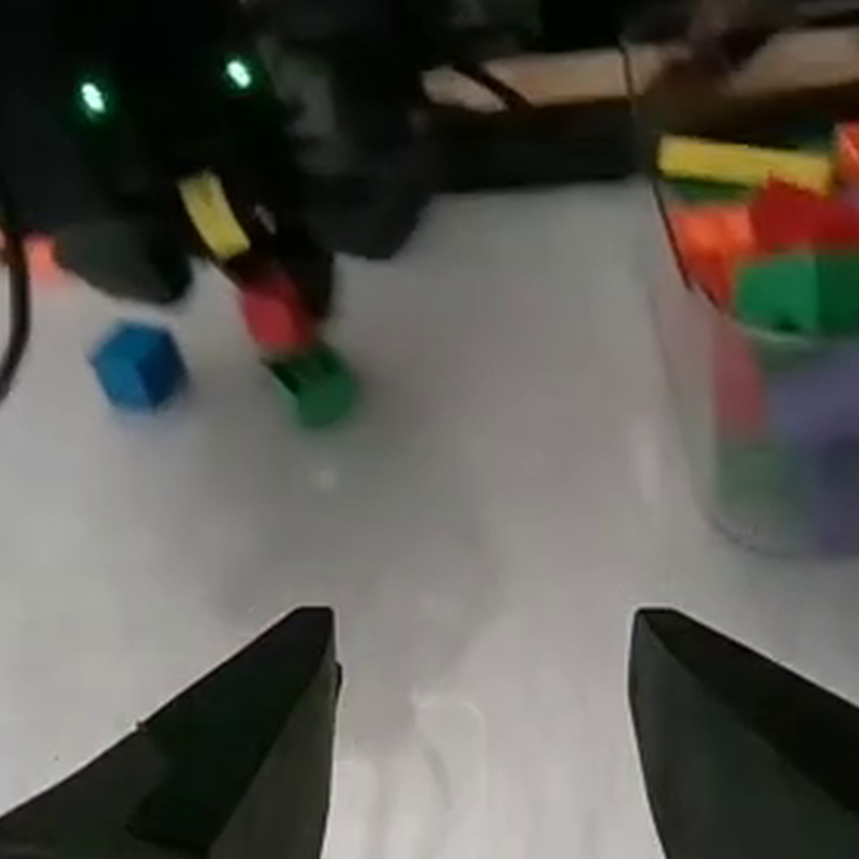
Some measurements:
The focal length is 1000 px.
Query: When the green block seen at (318, 386) and the blue block seen at (133, 361) are slid together sideways, which edge of the blue block seen at (133, 361) makes contact, left or right?
Result: right
Query: Starting at the red block seen at (269, 306) in the picture, which direction, left or right, leads horizontally to the blue block seen at (133, 361)?
Result: left
Query: If the camera had to face the red block seen at (269, 306) squarely, which way would it rotate, left or right?
Result: left
